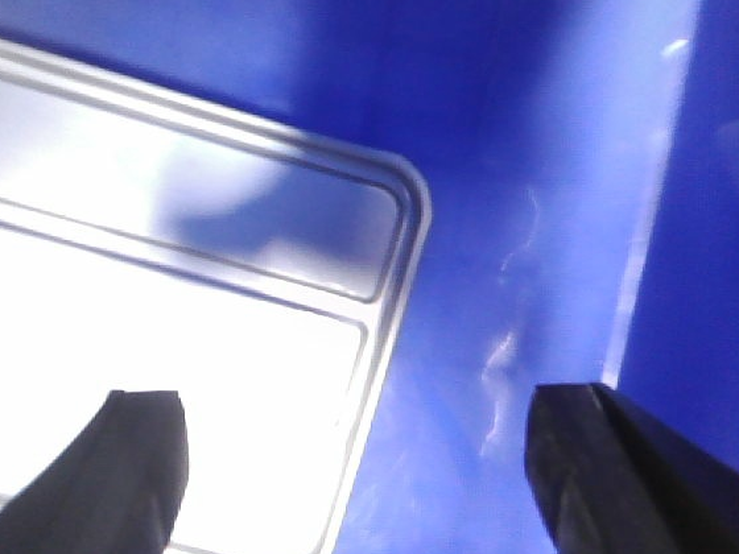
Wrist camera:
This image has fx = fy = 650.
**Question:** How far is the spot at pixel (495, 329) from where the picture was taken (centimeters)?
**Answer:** 22.7 centimeters.

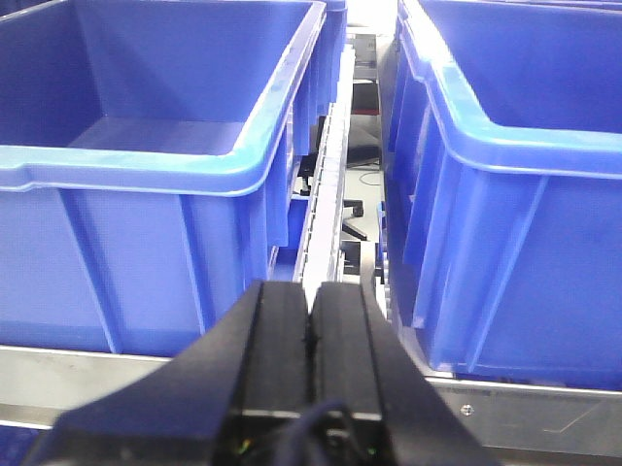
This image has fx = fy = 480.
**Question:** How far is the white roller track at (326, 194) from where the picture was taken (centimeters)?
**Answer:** 54.3 centimeters.

